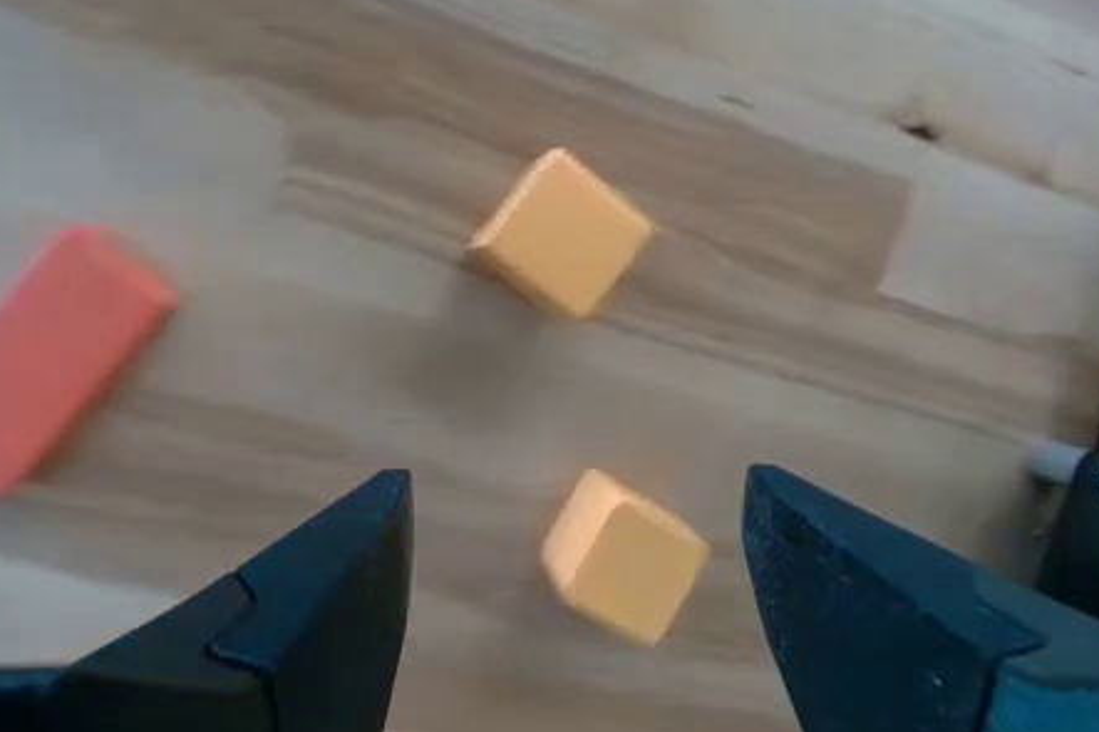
gripper opening for the orange cube (cm) = 4.1
camera range to the orange cube (cm) = 20.4
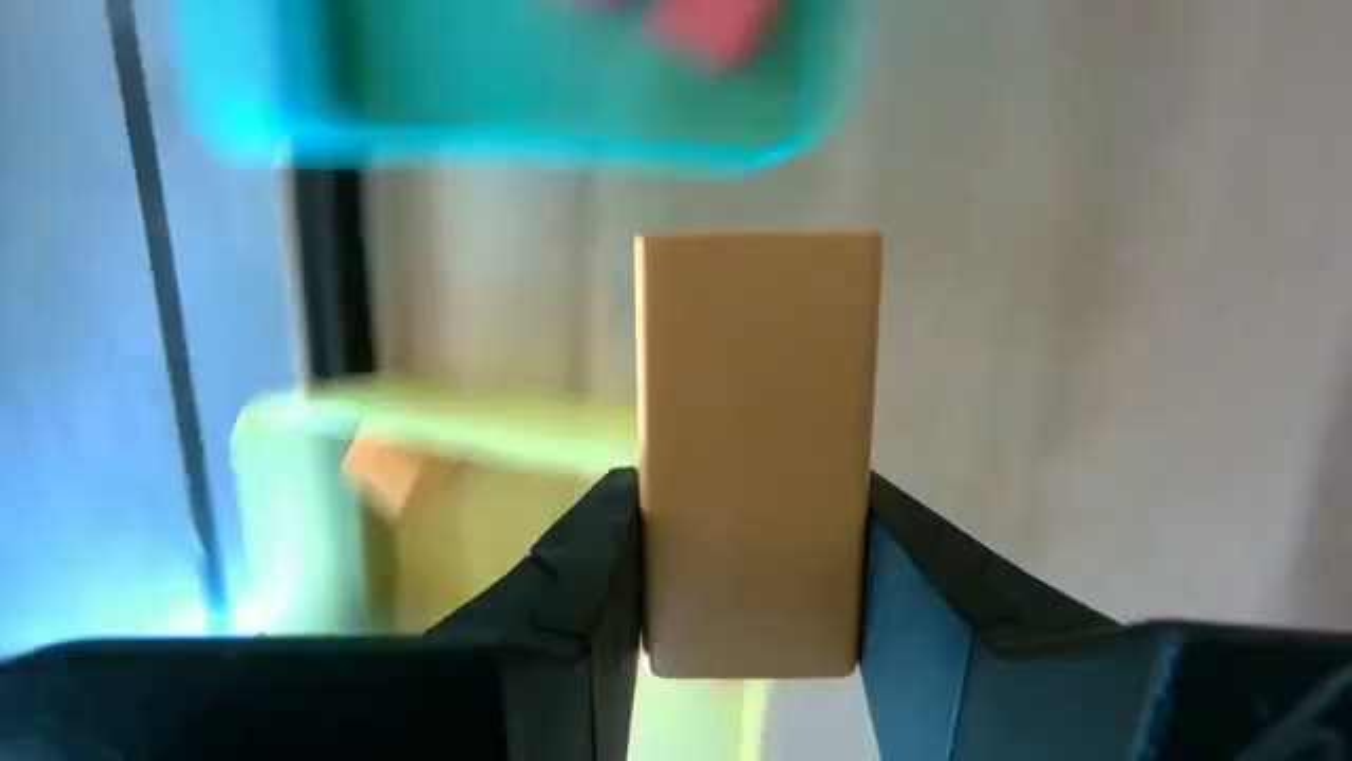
gripper opening for the orange block (cm) = 2.8
camera range to the orange block (cm) = 8.4
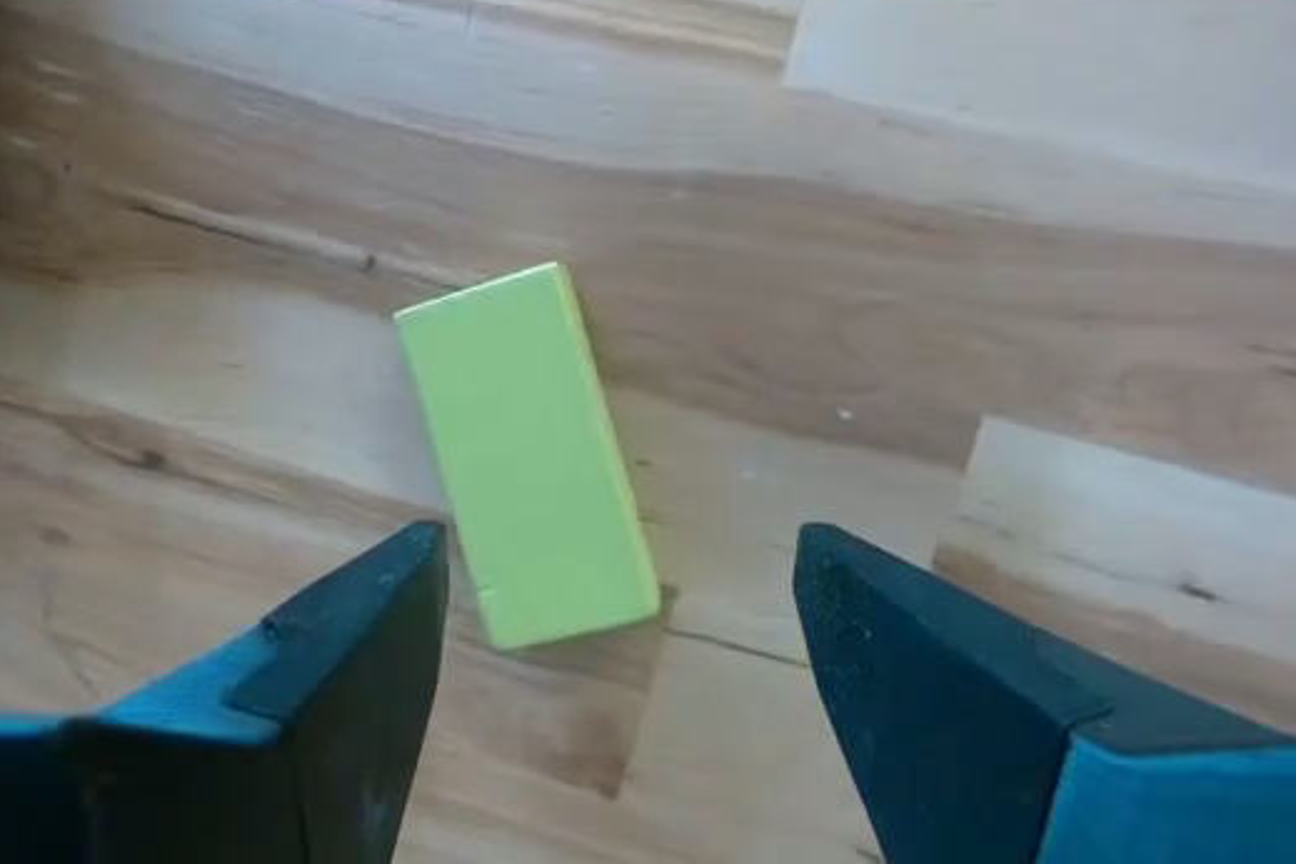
gripper opening for the light green bar (cm) = 3.0
camera range to the light green bar (cm) = 13.6
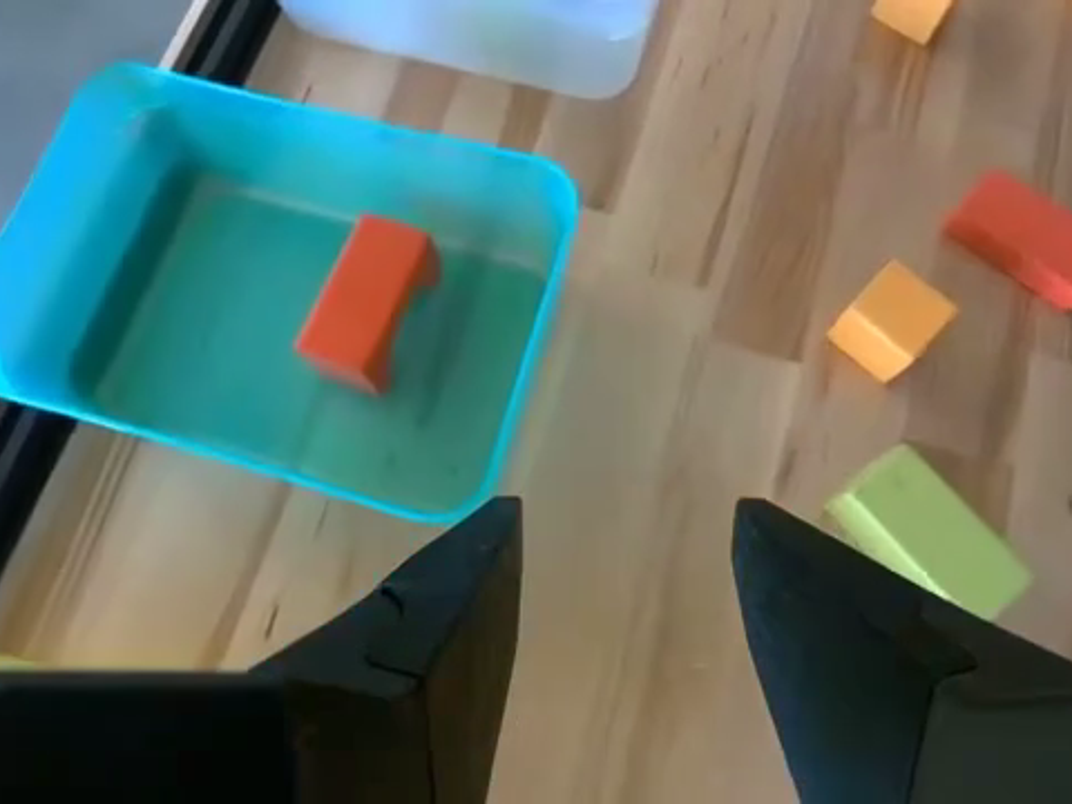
gripper opening for the red block (cm) = 3.0
camera range to the teal bin (cm) = 25.6
